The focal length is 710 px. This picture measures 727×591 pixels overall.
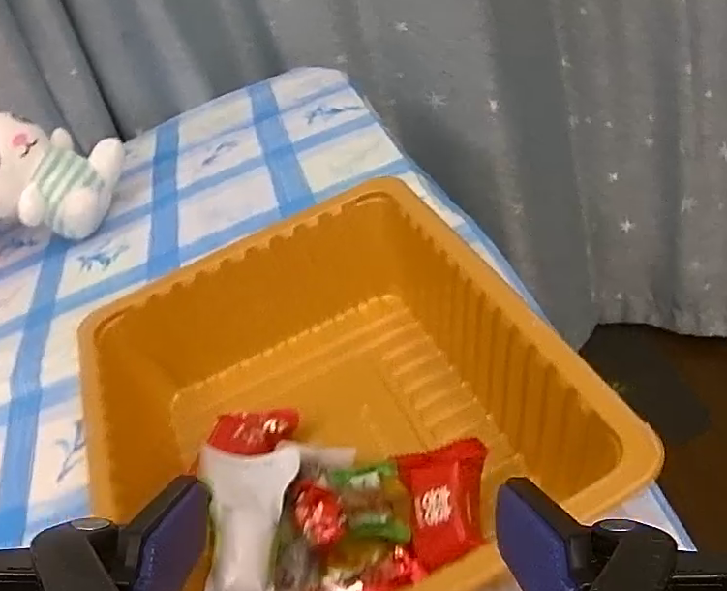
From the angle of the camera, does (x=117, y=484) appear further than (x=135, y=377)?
No

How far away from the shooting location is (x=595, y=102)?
1068 millimetres

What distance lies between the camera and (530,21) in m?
0.942

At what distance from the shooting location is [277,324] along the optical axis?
44.2 centimetres

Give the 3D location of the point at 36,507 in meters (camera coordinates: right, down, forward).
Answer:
(-0.197, 0.127, 0.395)

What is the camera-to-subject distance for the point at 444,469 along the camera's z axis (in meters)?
0.299

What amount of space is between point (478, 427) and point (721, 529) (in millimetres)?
880

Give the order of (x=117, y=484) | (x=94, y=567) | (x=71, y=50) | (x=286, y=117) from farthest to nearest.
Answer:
(x=71, y=50), (x=286, y=117), (x=117, y=484), (x=94, y=567)

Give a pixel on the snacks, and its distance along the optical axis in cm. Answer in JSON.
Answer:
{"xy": [353, 509], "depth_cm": 30.2}

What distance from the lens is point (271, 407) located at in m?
0.409

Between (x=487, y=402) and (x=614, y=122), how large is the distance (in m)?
0.867

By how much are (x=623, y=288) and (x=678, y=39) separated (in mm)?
491

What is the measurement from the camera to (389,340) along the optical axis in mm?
424

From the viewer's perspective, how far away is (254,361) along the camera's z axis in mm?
442

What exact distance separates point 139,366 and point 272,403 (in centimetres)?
8.5

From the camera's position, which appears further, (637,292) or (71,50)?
(637,292)

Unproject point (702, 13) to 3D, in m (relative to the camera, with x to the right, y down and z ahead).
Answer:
(0.491, -0.411, 0.918)

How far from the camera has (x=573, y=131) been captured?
109.7cm

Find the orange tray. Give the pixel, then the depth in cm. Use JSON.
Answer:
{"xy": [558, 412], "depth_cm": 29.0}
